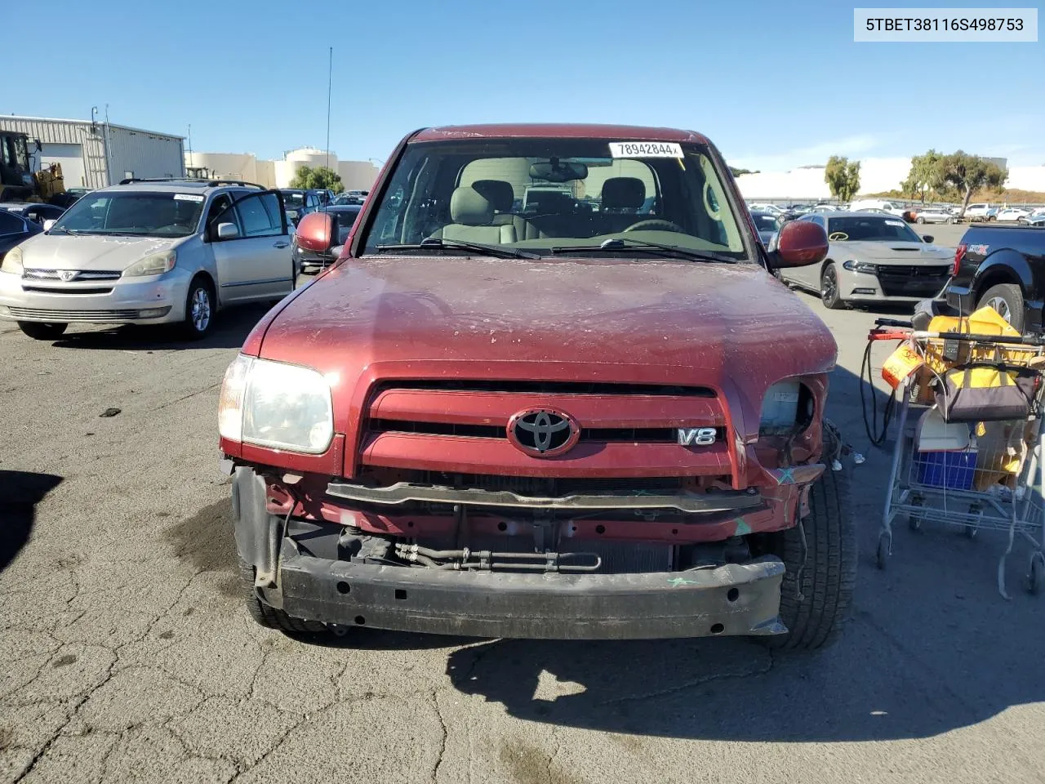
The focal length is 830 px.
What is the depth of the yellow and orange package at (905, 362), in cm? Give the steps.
Edge pixels: (882, 379), (915, 349)
Real span ≈ 21.6 cm
Span in the image = √((915 - 882)² + (379 - 349)²) = 45 px
Distance = focal length · real span / span in the image = 830 · 21.6 / 45 = 398.4 cm
